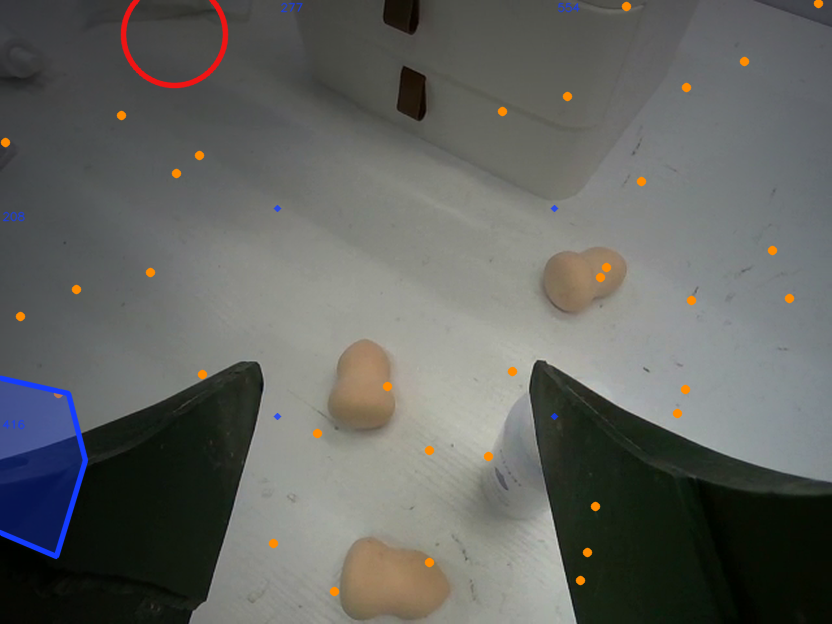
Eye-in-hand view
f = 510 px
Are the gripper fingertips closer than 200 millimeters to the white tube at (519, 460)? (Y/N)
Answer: Y
